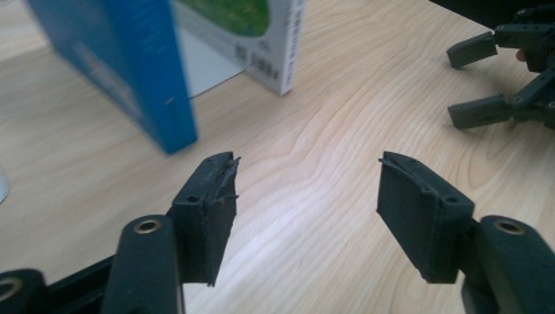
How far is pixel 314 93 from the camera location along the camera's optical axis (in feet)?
0.849

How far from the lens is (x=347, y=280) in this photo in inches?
6.63

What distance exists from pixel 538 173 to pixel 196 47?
32.3 cm

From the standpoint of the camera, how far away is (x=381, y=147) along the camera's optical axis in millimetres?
231

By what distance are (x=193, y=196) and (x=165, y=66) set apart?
0.106m

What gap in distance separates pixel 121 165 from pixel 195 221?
15.3 centimetres

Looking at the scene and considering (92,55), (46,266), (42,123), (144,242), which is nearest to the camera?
(144,242)

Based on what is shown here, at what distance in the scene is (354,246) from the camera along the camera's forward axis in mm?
181

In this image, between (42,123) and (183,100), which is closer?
(183,100)

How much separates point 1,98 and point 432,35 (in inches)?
17.02

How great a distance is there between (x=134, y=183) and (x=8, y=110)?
12.1 centimetres

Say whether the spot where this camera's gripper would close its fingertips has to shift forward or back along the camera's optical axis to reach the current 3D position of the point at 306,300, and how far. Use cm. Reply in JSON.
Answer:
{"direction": "forward", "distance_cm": 4.6}

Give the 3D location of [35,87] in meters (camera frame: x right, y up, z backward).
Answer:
(-0.196, 0.057, -0.228)

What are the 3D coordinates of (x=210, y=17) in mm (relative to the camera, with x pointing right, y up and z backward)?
(-61, 126, -255)

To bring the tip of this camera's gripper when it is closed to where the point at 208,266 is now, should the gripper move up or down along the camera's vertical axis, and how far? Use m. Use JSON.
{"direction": "down", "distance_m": 0.022}

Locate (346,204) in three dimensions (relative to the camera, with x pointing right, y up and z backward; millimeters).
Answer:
(47, -33, -198)

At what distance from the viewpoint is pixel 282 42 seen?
0.212 m

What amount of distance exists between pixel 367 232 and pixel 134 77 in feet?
0.546

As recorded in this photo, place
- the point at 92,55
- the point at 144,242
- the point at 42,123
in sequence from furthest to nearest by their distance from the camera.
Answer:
the point at 42,123 > the point at 92,55 > the point at 144,242

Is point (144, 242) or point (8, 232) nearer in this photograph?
point (144, 242)

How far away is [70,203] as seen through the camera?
0.177 meters

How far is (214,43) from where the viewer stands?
272 millimetres

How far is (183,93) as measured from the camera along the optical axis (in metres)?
0.174

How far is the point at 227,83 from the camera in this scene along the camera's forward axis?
0.835 feet

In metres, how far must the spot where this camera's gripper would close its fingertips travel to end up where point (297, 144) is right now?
0.111

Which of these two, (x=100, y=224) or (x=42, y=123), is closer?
(x=100, y=224)

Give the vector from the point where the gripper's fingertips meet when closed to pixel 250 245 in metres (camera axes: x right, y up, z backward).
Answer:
(-0.026, -0.047, -0.061)
